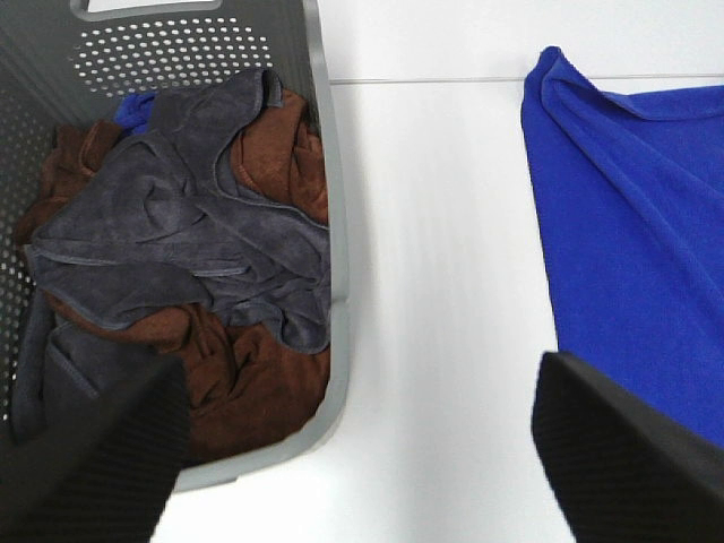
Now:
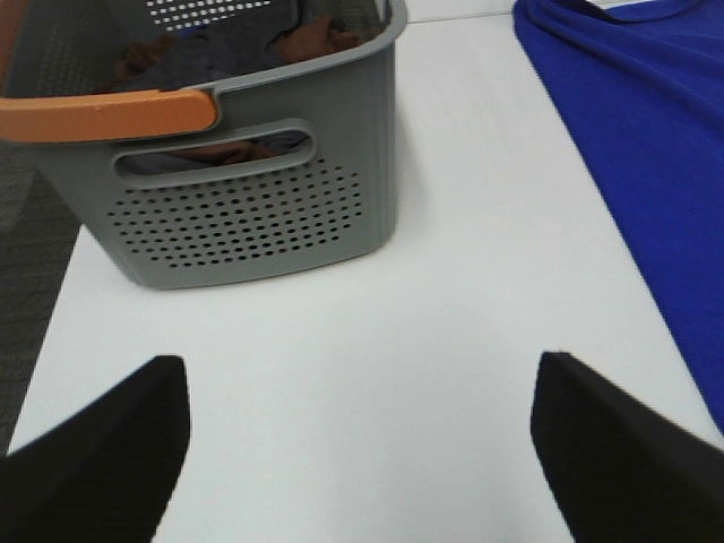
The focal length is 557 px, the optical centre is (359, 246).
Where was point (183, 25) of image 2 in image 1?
[125, 91]
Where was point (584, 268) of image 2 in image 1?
[528, 497]
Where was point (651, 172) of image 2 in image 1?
[625, 368]
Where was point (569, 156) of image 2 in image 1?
[543, 332]
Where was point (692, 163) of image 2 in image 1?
[673, 360]
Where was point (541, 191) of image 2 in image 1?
[504, 381]
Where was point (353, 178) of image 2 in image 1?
hidden
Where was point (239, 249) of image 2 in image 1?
hidden
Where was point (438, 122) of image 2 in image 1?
[410, 257]
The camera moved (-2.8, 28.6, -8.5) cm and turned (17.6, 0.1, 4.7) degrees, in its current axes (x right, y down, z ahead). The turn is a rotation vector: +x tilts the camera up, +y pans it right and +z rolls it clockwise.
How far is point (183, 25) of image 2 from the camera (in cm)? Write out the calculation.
Same point in image 1: (125, 91)
Lens distortion: small
With the camera's turn undone = (125, 91) rotated by (-17.6, -0.1, -4.7) degrees = (127, 285)
Shift in y = 285 − 25 = 260 px
Pixels from centre = 285 − 246 = 39 px
Depth = (focal length × move down − pixels from centre × move ahead) ÷ shift = (557 × 28.6 − 39 × (-8.5)) ÷ 260 = (15930.2 − (-331.5)) ÷ 260 = 16261.7 ÷ 260 = 62.5 cm
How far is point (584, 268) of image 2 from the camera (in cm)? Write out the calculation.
Same point in image 1: (528, 497)
Lens distortion: small
With the camera's turn undone = (528, 497) rotated by (-17.6, -0.1, -4.7) degrees = (596, 725)
Shift in y = 725 − 268 = 457 px
Pixels from centre = 725 − 246 = 479 px
Depth = (focal length × move down − pixels from centre × move ahead) ÷ shift = (557 × 28.6 − 479 × (-8.5)) ÷ 457 = (15930.2 − (-4071.5)) ÷ 457 = 20001.7 ÷ 457 = 43.8 cm
